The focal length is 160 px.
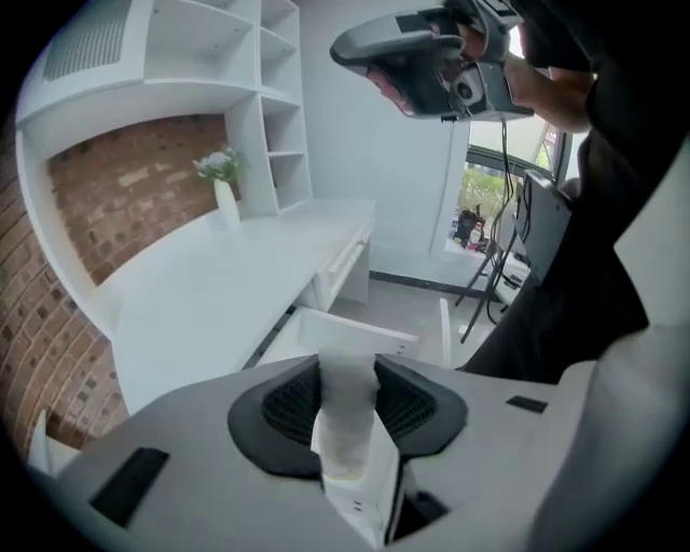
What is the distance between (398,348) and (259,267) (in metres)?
0.357

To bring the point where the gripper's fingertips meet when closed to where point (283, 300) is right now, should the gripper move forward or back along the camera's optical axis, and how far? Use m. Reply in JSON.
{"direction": "forward", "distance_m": 0.147}

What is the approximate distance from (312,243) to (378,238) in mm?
813

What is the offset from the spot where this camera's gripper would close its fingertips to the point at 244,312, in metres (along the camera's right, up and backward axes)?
(-0.175, -0.008, -0.127)

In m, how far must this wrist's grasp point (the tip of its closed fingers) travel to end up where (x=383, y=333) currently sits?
0.234

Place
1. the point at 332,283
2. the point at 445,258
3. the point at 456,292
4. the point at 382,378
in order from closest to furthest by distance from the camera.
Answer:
1. the point at 382,378
2. the point at 332,283
3. the point at 445,258
4. the point at 456,292

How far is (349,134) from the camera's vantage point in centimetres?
82.0

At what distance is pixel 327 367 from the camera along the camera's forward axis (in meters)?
0.099

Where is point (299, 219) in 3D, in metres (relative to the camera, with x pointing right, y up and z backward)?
(-0.179, 0.209, -0.584)

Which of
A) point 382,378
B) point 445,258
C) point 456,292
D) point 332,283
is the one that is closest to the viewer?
point 382,378

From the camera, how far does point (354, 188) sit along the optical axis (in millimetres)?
1006

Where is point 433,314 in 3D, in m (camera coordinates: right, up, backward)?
(0.644, -0.294, -1.097)

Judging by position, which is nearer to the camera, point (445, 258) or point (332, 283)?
point (332, 283)

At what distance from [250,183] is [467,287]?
4.778 feet

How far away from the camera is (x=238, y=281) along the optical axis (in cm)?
29.9

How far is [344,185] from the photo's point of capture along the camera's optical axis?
101.4 centimetres

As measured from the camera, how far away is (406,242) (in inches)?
42.89

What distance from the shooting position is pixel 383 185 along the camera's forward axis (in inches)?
37.12

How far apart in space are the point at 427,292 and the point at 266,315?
1286 mm

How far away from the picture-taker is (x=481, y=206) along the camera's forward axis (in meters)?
0.966

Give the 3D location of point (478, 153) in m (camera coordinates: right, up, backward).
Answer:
(0.881, 0.811, -0.755)

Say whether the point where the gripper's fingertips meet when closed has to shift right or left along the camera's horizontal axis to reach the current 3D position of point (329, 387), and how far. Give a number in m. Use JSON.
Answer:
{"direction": "left", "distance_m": 0.019}

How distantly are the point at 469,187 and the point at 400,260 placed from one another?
0.768 metres

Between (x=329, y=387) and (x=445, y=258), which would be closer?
(x=329, y=387)

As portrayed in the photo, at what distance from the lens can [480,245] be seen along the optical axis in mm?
940

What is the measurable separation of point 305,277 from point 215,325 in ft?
0.585

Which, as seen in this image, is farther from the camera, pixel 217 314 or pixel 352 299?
pixel 352 299
